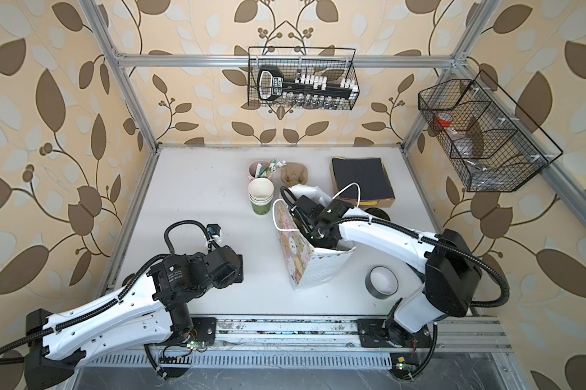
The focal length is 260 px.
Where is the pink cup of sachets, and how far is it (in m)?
(257, 168), 0.900 m
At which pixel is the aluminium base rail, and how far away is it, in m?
(347, 329), 0.769 m
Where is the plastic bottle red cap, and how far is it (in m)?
(459, 137), 0.703 m
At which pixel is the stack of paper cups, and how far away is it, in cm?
(260, 191), 96.7 cm
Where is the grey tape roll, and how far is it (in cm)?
(369, 288), 80.8 cm
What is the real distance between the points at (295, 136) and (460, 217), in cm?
70.1
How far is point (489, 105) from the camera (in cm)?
76.3
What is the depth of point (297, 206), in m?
0.672
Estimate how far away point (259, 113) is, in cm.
112.4
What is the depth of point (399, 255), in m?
0.497
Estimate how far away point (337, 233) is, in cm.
59.2
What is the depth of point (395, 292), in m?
0.785
